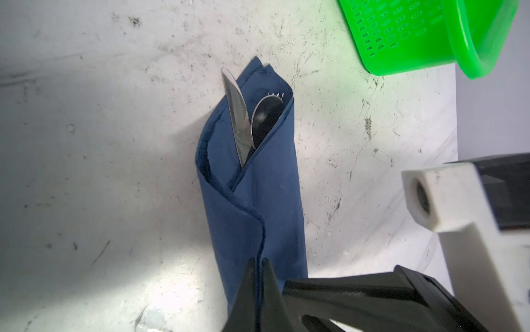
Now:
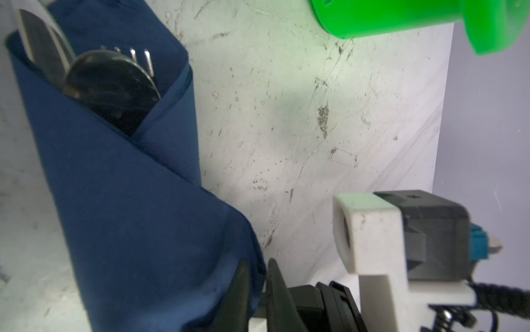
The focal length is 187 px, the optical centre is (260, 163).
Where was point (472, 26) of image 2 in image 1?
[461, 62]
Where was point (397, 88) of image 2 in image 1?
[416, 112]
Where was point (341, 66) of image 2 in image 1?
[377, 93]
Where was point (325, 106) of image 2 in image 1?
[369, 118]
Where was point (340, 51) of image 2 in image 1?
[376, 84]
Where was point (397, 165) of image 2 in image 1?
hidden
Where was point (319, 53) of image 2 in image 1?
[364, 84]
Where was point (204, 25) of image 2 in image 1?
[308, 66]
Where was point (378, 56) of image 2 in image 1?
[401, 89]
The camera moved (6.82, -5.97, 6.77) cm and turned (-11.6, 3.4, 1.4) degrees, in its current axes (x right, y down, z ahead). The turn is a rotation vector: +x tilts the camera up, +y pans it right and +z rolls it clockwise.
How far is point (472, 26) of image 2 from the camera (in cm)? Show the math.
Same point in image 1: (461, 62)
Lens distortion: small, but non-square pixels can throw off triangulation
Estimated depth ≈ 7.8 cm
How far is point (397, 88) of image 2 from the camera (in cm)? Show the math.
Same point in image 1: (416, 112)
Lens distortion: small
Without the rotation = (416, 112) rotated by (11.6, -3.4, -1.4) degrees = (408, 68)
Disparity in y = 68 - 88 = -20 px
Pixels from centre = 68 - 163 = -95 px
Depth = (focal length * move down - pixels from centre * move ahead) / disparity = (187 * (-5.97) - (-95) * 6.77) / (-20) = (-1116.39 - (-643.15)) / (-20) = -473.24 / (-20) = 23.7 cm
